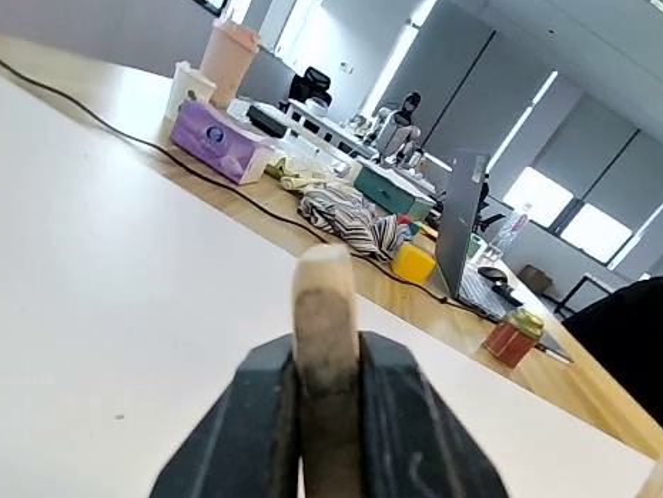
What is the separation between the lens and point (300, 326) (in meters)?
0.08

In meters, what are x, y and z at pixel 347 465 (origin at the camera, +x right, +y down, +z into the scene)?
(0.003, 0.041, 0.076)

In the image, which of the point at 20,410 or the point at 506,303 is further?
the point at 506,303

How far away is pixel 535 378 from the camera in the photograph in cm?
56.2

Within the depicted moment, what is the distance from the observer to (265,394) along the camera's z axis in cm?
6.9

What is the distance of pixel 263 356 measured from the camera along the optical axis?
0.08 metres

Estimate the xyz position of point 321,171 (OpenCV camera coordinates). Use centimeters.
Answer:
(-1.9, -14.3, 84.3)

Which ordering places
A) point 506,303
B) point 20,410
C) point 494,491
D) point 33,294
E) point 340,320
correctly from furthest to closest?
point 506,303, point 33,294, point 20,410, point 340,320, point 494,491

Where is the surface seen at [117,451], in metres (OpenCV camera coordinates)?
(-0.085, 0.081, 0.162)

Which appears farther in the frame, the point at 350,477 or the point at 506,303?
the point at 506,303

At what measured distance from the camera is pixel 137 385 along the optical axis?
0.20 metres

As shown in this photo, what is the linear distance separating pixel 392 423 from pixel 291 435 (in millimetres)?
19

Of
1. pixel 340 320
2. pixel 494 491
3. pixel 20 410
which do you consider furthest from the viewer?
pixel 20 410

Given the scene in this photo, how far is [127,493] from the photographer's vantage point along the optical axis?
0.15 m

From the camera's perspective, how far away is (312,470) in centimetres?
7.7

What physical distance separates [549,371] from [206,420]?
2.205 ft

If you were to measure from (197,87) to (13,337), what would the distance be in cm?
67.8

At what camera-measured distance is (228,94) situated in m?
0.91

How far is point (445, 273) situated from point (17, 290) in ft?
2.34

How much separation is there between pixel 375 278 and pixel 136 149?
13.47 inches

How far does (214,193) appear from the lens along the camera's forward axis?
55.3 centimetres

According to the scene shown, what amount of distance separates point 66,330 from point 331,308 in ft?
0.61
